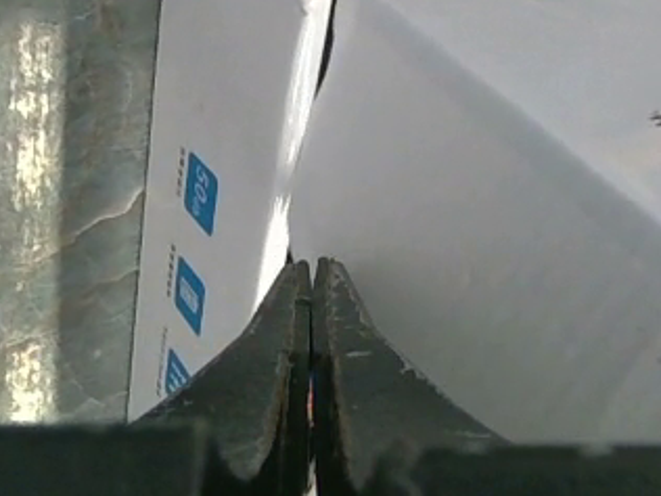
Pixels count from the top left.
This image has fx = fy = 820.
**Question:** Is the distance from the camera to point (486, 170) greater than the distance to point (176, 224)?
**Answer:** Nope.

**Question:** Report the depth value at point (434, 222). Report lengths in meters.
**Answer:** Approximately 0.137 m.

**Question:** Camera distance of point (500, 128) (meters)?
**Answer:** Approximately 0.122 m.

